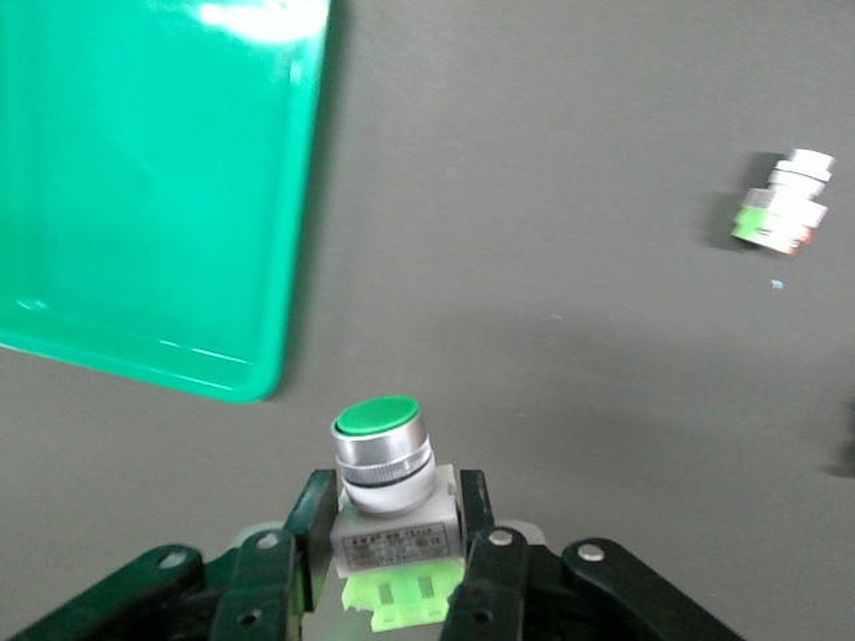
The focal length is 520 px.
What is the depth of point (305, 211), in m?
0.383
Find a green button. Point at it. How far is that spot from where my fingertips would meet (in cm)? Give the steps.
Where the fingertips would meet: pixel (399, 521), depth ≈ 16.4 cm
Green button: pixel (378, 414), depth ≈ 14.5 cm
Forward = object depth − fingertip depth = 14.5 − 16.4 = -1.9 cm
Right of the fingertips ≈ -0.4 cm
Down from the fingertips ≈ -3.7 cm
Distance = √(forward² + right² + down²) = √((-1.9)² + (-0.4)² + (-3.7)²) = 4.2 cm
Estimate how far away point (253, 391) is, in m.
0.395
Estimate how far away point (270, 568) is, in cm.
10.5
